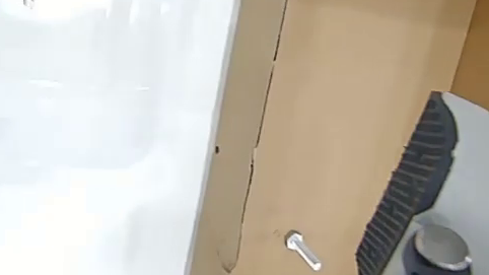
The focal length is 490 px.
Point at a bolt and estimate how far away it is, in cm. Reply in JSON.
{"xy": [301, 249], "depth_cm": 39.1}
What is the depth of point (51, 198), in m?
0.330
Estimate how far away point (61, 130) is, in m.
0.318
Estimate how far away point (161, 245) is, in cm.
36.5
